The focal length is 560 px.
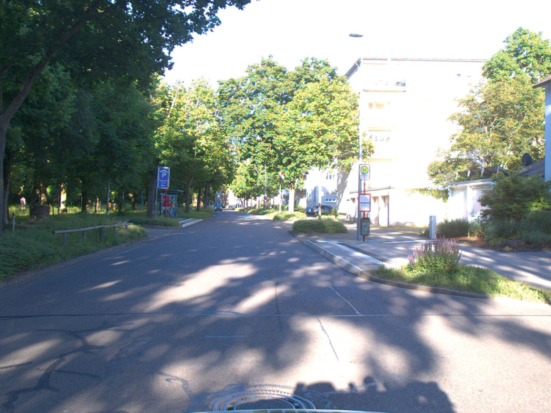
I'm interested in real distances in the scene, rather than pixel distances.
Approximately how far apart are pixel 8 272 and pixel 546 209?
68.5 feet

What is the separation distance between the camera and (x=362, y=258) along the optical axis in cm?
1441

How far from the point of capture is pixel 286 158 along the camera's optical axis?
5206 cm

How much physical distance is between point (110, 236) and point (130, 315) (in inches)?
493

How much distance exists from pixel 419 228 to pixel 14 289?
2371 cm

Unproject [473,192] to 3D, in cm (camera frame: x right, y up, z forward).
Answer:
(1131, 77, 3198)

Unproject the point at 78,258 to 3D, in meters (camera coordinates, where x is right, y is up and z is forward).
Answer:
(-5.40, -1.37, 15.18)

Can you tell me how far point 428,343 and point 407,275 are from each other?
512cm

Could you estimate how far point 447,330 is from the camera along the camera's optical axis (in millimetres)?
6933

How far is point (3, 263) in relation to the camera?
1108cm

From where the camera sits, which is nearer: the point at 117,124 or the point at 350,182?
the point at 117,124

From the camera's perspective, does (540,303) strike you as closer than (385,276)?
Yes

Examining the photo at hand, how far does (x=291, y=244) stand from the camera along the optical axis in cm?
2164

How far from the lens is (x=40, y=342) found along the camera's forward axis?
6190 mm

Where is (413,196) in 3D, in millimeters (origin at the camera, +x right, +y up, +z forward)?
(8663, 592, 35077)

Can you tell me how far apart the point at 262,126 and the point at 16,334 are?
44.6m

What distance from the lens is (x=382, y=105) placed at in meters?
59.9

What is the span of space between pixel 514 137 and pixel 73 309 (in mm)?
37047

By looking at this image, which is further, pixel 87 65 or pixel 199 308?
pixel 87 65

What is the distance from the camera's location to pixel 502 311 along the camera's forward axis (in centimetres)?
826

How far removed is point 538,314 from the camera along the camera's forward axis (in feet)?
26.9

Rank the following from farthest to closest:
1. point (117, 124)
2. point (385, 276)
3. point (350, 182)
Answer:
1. point (350, 182)
2. point (117, 124)
3. point (385, 276)

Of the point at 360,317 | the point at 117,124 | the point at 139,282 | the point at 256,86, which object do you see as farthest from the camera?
the point at 256,86
